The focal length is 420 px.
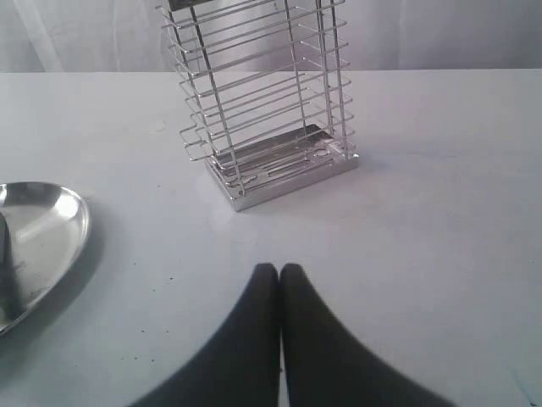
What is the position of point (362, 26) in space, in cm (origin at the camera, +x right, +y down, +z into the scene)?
(16.4, -28.2, 74.7)

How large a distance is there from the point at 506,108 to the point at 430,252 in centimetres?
33.0

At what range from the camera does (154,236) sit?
420 mm

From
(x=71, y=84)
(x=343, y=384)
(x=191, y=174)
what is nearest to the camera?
(x=343, y=384)

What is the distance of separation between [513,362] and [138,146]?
1.645 feet

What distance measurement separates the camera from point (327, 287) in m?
0.345

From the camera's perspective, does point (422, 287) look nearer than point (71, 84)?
Yes

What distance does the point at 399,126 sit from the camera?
1.864 feet

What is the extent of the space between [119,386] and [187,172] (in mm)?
279

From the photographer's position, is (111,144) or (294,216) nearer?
(294,216)

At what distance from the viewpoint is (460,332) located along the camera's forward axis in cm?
29.8

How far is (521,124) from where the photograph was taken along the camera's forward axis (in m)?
0.539

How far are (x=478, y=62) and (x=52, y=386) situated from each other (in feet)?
2.509

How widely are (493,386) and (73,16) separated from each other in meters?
0.989

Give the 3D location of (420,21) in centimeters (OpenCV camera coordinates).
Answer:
(25.7, -27.8, 71.7)

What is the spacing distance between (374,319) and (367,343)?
0.075 ft

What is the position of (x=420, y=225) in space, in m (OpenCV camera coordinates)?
(0.142, 0.039, 0.395)

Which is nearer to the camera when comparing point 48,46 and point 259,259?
point 259,259

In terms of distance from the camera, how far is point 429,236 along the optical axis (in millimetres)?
382

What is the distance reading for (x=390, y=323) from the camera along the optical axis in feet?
1.015

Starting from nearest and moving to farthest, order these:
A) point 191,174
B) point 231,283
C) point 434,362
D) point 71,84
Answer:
point 434,362, point 231,283, point 191,174, point 71,84

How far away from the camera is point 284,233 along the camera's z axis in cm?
40.6

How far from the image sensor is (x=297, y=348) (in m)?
0.073
